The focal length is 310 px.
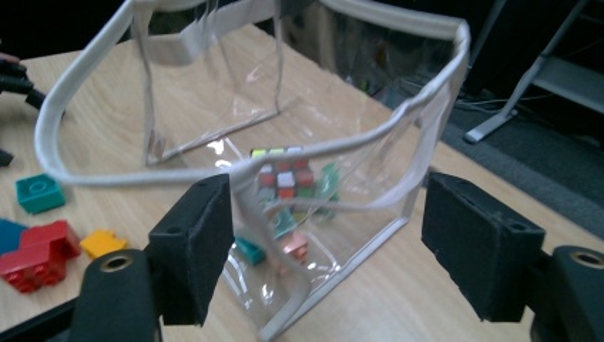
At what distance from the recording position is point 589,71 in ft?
4.657

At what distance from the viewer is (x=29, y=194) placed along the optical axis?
0.300 meters

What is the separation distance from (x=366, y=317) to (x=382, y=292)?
0.094 feet

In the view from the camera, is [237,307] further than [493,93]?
No

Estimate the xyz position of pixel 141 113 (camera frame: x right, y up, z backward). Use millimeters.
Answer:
(-222, 80, -429)

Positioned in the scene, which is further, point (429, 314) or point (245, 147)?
point (245, 147)

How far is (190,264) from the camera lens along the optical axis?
66mm

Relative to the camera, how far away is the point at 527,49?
1666 millimetres

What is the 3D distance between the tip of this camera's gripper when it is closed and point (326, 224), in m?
0.228

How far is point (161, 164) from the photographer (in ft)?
1.200

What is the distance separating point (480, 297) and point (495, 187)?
395 mm

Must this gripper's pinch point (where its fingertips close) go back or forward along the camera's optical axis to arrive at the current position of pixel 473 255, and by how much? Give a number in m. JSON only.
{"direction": "back", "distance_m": 0.037}

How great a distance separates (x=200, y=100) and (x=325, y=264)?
0.312m

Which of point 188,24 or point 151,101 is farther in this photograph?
point 151,101

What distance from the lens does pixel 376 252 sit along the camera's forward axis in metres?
0.315

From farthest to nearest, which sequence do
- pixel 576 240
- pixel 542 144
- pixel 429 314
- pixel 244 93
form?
pixel 542 144 > pixel 244 93 > pixel 576 240 > pixel 429 314

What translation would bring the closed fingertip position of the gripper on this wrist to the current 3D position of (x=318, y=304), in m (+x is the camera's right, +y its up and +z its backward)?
(0.006, -0.111, -0.160)

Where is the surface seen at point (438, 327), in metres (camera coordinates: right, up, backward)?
(0.119, -0.136, -0.270)

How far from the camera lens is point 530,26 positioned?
1596mm

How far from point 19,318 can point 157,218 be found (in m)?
0.122

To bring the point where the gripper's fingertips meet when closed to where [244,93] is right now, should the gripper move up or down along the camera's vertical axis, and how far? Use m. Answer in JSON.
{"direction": "up", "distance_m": 0.130}

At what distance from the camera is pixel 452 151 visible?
450 mm

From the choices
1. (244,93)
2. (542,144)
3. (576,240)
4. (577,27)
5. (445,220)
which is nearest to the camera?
(445,220)

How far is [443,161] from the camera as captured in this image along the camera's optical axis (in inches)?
17.02

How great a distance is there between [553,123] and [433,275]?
6.420ft

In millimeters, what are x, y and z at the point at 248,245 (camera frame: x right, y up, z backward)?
(-50, -70, -290)
